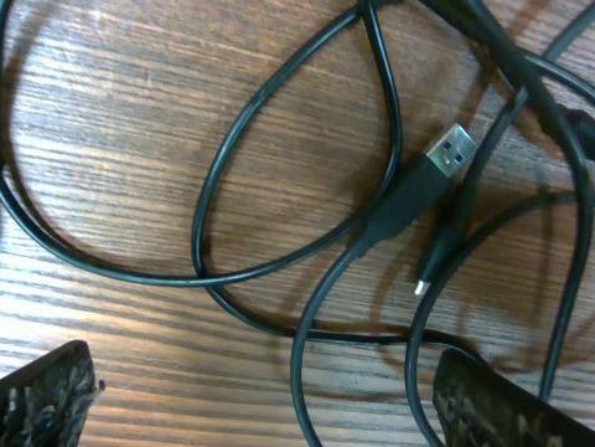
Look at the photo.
[request] How far would I have to move to get from the surface at (454, 94) to the surface at (542, 149) in a straight line?
[reply] around 3.8 cm
[request] In this image, is the surface at (506, 381) over 3.3 cm away from the camera? True or false?
[reply] true
[request] What distance is there between the surface at (515, 44) and the surface at (420, 143)?
[reply] around 3.7 cm
[request] Depth of the surface at (298, 416) from the viewer?
[reply] around 15.5 cm
[request] Let me know the depth of the surface at (515, 44).
[reply] around 12.0 cm
[request] Could you tell me how far apart the surface at (298, 416) and the surface at (506, 381) really are?
[reply] around 9.8 cm
[request] Find the distance between the surface at (420, 143) and the camera.
[reply] around 12.7 cm
